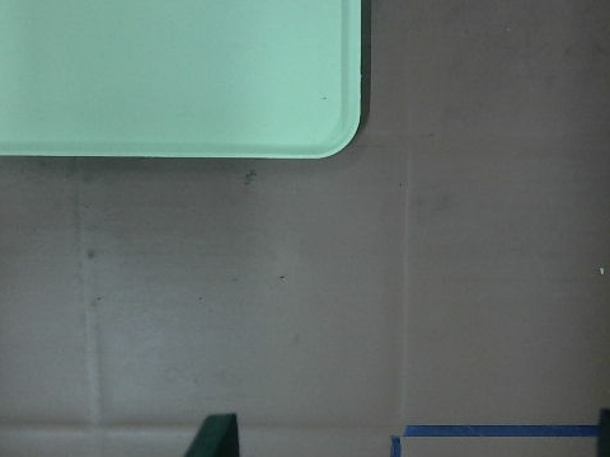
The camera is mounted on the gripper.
Q: Please say distance from gripper finger tip until the mint-green tray at (x=130, y=32). (in m)
A: Approximately 0.382 m.
